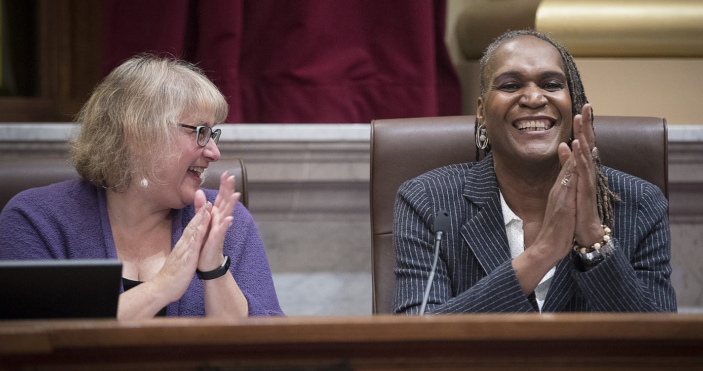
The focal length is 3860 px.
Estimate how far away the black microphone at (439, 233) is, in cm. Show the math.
Edges: (444, 211), (419, 315)
Actual size parallel to the image plane ≈ 15.8 cm
Apparent size = √((444 − 419)² + (315 − 211)²) = 107 px
Depth = focal length × actual size ÷ apparent size = 3860 × 15.8 ÷ 107 = 570.0 cm
